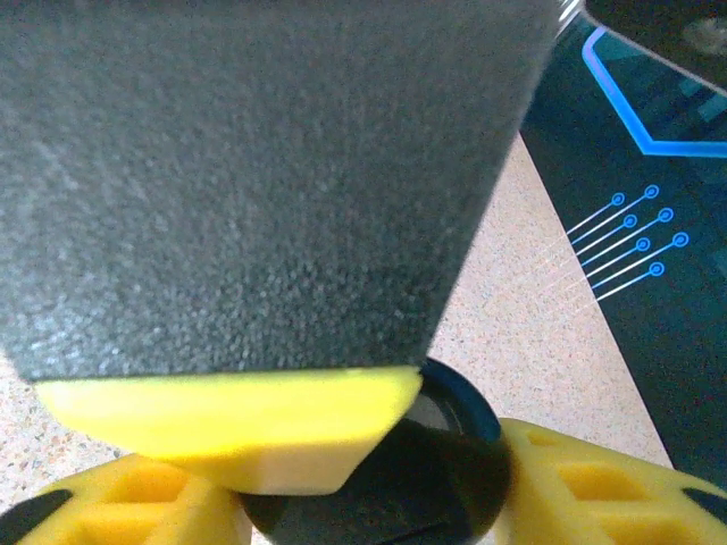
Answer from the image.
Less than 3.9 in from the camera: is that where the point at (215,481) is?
yep

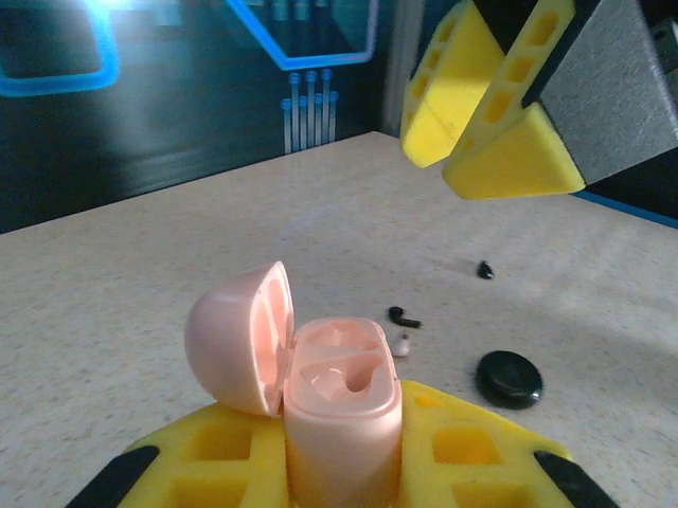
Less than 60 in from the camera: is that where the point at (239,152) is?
yep

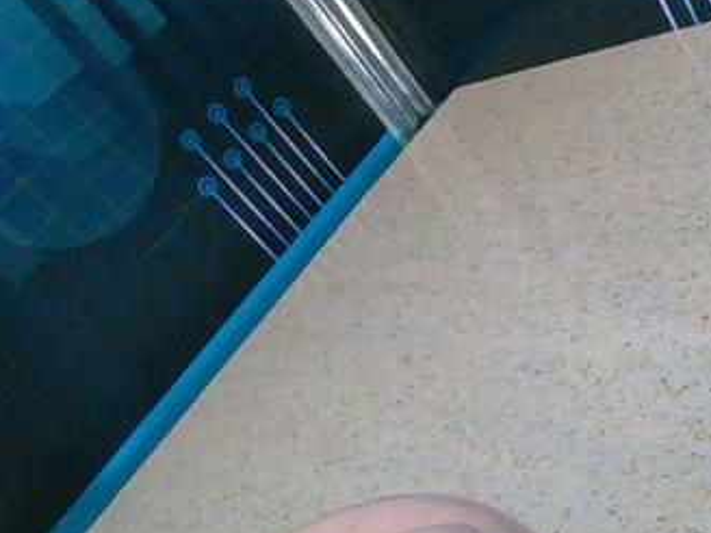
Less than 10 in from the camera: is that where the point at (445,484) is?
nope

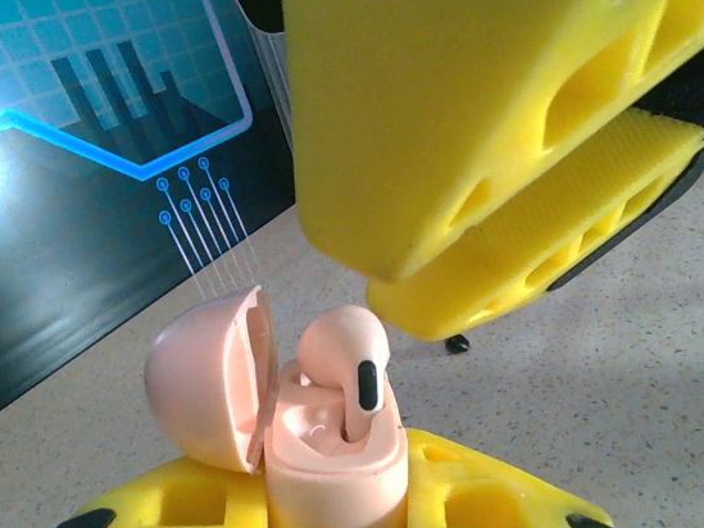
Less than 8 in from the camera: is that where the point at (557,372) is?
nope

